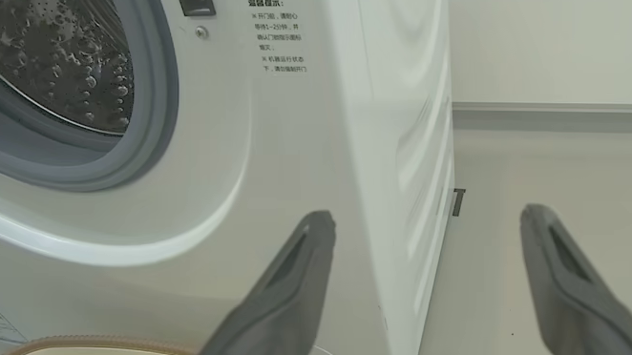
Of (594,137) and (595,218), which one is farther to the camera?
(594,137)

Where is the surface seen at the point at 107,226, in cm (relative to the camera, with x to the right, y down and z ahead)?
(-19.7, 4.7, 51.2)

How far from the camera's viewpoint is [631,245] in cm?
63.6

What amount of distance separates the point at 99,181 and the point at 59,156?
0.069 meters

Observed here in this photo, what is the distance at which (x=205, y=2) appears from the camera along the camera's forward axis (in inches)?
12.70

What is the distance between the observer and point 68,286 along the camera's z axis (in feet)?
1.873

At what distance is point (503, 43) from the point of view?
0.815 m

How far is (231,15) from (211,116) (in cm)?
9.6

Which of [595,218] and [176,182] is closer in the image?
[176,182]

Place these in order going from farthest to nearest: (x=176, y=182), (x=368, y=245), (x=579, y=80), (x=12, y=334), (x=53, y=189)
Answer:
(x=579, y=80) → (x=12, y=334) → (x=53, y=189) → (x=176, y=182) → (x=368, y=245)

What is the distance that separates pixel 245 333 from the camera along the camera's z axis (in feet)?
0.256

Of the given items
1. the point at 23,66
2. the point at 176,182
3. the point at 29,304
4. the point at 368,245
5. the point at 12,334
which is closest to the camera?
the point at 368,245

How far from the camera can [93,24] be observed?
62.4cm

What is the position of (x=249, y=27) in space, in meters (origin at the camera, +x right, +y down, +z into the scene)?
(-0.039, -0.092, 0.300)

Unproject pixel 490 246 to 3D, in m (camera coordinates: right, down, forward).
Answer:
(0.270, 0.110, 0.700)

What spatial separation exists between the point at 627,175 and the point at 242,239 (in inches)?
28.12

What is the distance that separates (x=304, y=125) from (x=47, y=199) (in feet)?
1.049

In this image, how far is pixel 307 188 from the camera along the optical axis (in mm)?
362

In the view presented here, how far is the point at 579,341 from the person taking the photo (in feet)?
0.230

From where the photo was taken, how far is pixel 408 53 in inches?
17.53

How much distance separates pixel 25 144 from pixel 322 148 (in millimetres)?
333

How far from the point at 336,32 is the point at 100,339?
0.424m

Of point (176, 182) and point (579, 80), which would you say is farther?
point (579, 80)
